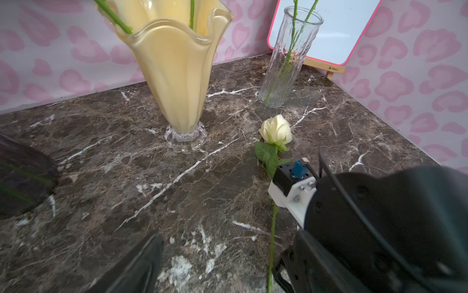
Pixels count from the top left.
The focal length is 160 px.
In reality, the cream rose is 6.0 cm wide.
Measured in 3D, the distance from the yellow vase @ x=174, y=51 to the cream rose @ x=275, y=130 is 24.1 cm.
From where the picture was taken, the bare wood easel is about 54.7 cm away.
Of the cream rose and the yellow vase, the one nearer the lens is the yellow vase.
